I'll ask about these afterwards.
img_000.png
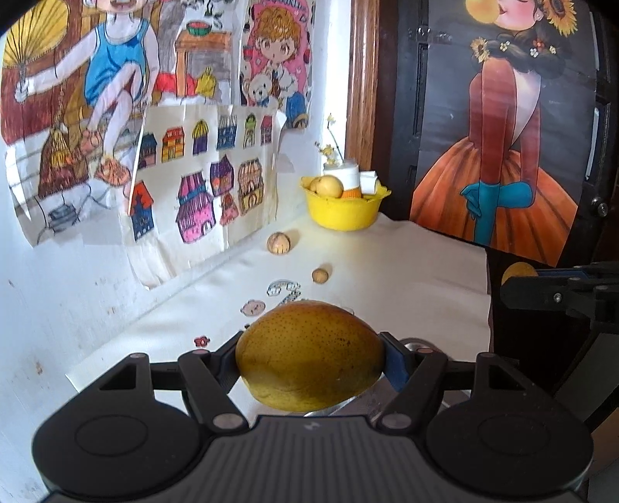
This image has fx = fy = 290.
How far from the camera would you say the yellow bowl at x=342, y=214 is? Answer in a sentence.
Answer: I'd say 62.4 centimetres.
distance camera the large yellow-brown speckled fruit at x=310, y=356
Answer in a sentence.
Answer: It's about 10.3 centimetres away.
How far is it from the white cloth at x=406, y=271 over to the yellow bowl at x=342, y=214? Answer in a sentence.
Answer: My estimate is 19.1 centimetres.
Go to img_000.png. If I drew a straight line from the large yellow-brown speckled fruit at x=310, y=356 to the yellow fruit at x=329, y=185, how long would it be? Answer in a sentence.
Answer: The distance is about 52.4 centimetres.
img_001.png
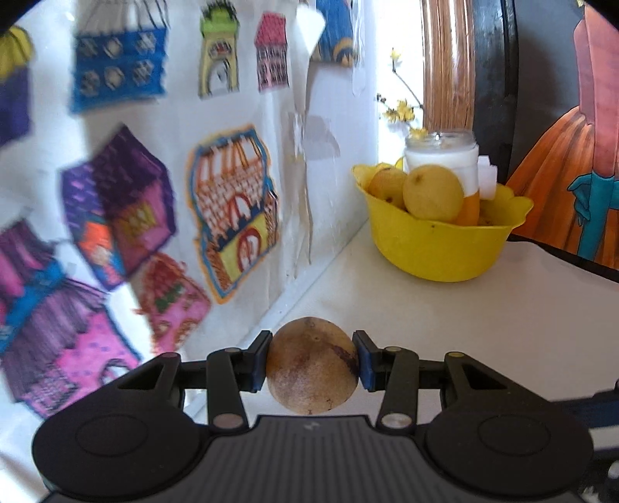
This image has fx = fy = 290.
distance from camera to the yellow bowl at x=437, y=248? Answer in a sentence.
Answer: The camera is 26.0 centimetres from the yellow bowl at x=437, y=248.
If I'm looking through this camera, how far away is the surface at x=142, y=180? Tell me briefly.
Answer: Estimated at 11.7 centimetres.
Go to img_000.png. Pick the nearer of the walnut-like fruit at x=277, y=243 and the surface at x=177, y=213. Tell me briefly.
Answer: Closer: the surface at x=177, y=213
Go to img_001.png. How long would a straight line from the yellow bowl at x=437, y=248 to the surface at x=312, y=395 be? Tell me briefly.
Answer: Close to 20.7 centimetres.
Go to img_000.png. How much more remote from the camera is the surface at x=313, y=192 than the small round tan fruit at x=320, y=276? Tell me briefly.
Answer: Approximately 13.1 centimetres.
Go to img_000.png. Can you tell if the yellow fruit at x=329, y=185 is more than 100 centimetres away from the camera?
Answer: nope
